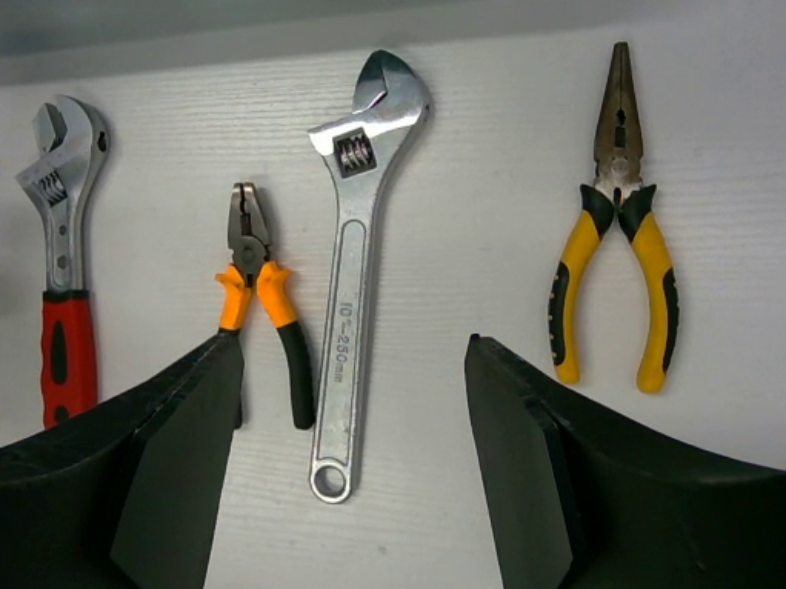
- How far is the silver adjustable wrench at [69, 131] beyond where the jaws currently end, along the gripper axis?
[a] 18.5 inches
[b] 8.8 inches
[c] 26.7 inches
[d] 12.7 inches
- [b] 8.8 inches
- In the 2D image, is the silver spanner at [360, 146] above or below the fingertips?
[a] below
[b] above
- [b] above
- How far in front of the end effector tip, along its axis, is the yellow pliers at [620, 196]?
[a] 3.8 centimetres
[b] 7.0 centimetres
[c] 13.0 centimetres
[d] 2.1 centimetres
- [c] 13.0 centimetres
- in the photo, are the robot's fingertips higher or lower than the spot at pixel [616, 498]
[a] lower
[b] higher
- [b] higher
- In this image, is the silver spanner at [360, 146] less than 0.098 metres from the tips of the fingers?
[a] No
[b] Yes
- [a] No
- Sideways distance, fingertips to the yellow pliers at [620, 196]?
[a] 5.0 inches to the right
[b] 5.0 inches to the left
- [a] 5.0 inches to the right
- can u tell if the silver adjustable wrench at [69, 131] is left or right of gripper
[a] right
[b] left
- [b] left
